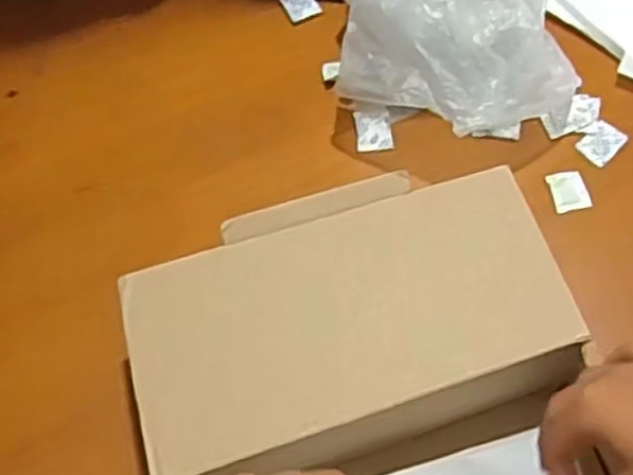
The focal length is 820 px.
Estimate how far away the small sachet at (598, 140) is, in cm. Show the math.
Edges: (614, 127), (586, 158)
Physical size ≈ 3.7 cm
Apparent size = √((614 − 586)² + (158 − 127)²) = 42 px
Distance from the camera = focal length × physical size ÷ apparent size = 820 × 3.7 ÷ 42 = 72.2 cm
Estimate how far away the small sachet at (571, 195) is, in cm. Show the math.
Edges: (562, 171), (575, 211)
Physical size ≈ 3.4 cm
Apparent size = √((575 − 562)² + (211 − 171)²) = 42 px
Distance from the camera = focal length × physical size ÷ apparent size = 820 × 3.4 ÷ 42 = 66.4 cm
